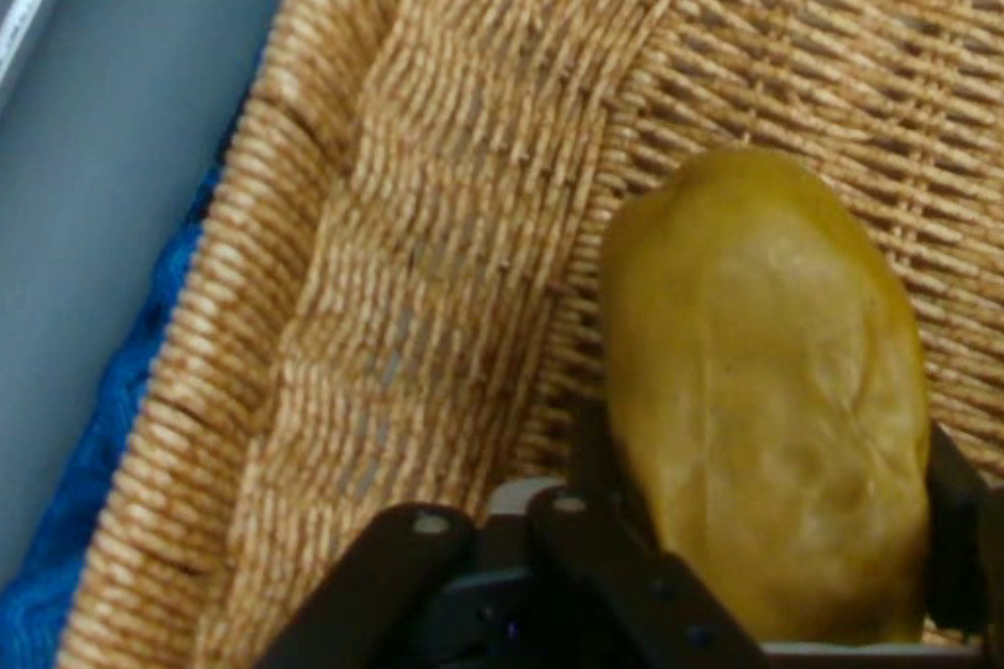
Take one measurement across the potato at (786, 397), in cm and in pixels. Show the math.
True size ≈ 4.0 cm
Edges: (609, 407), (924, 390)
Size in the image = √((924 - 609)² + (407 - 390)²) = 315 px
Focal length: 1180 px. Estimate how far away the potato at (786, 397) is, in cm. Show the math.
Depth = focal length × true size / size in the image = 1180 × 4.0 / 315 = 15.0 cm
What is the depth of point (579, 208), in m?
0.226
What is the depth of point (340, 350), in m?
0.196
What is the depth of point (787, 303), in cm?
15.1
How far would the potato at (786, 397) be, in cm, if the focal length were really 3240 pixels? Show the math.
Depth = focal length × true size / size in the image = 3240 × 4.0 / 315 = 41.1 cm
